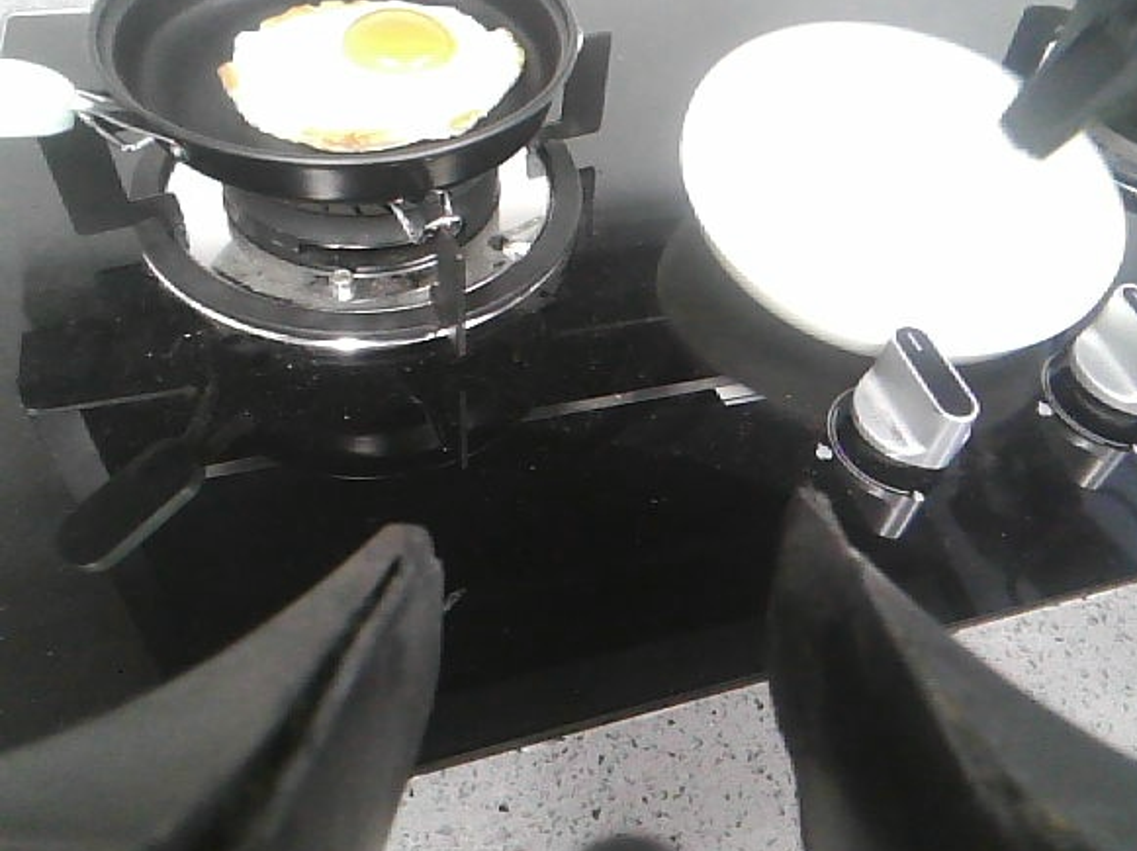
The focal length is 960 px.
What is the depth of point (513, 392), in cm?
34.5
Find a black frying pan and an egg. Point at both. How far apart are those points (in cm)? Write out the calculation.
Black frying pan: pixel (167, 20), depth ≈ 35.3 cm
Egg: pixel (333, 75), depth ≈ 33.9 cm
Difference across the image ≈ 6.9 cm
Depth difference = 35.3 - 33.9 = 1.4 cm
Distance = √(difference across the image² + depth difference²) = √(6.9² + 1.4²) = 7.0 cm
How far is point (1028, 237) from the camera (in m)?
0.409
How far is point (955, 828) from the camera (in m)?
0.073
